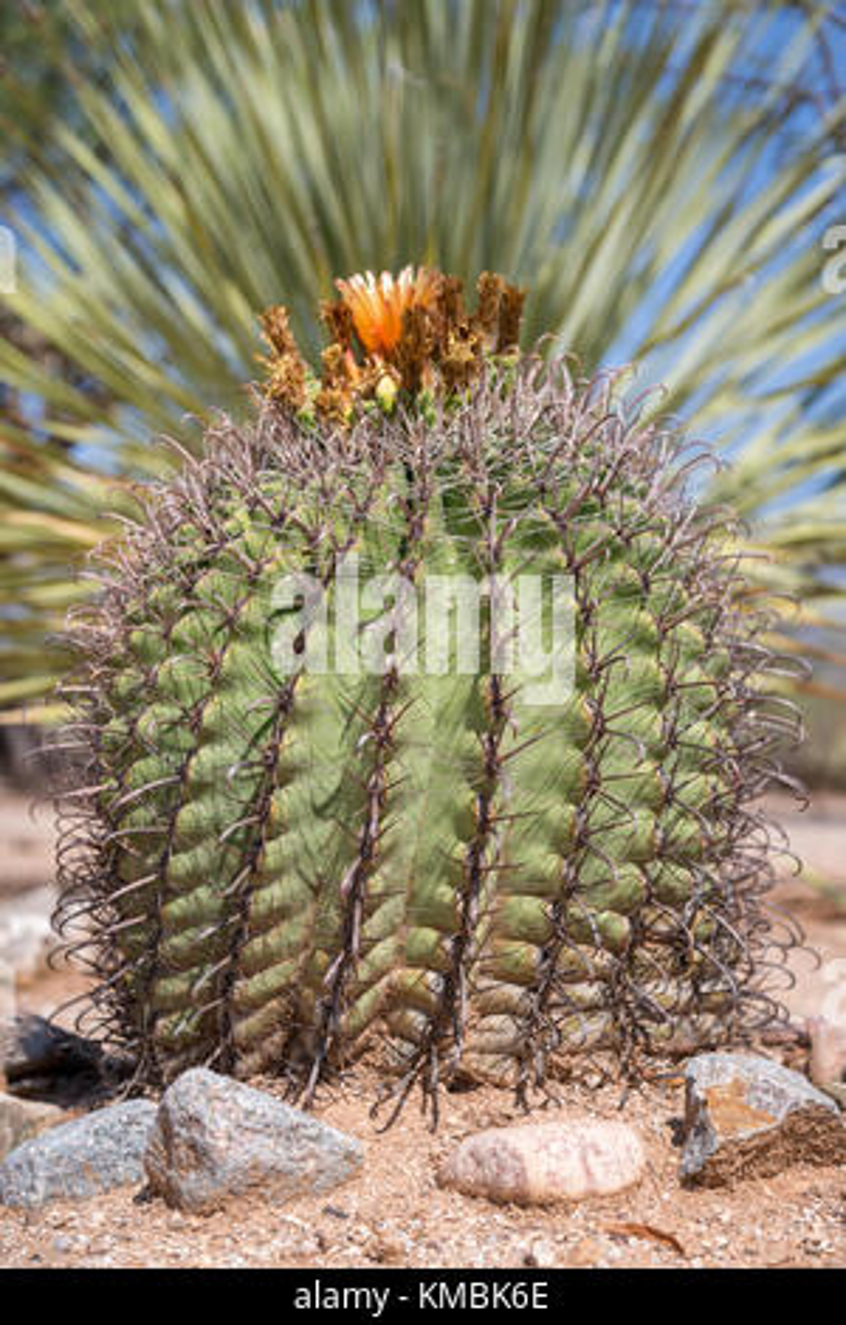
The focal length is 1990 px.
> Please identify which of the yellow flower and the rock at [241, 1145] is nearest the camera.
The rock.
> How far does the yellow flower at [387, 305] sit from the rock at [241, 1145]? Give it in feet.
2.0 feet.
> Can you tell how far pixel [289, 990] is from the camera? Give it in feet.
4.2 feet.
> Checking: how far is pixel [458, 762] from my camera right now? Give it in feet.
4.1 feet.
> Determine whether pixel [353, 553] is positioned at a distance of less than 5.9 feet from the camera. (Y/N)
Y.
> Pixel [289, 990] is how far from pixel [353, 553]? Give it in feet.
0.9 feet.
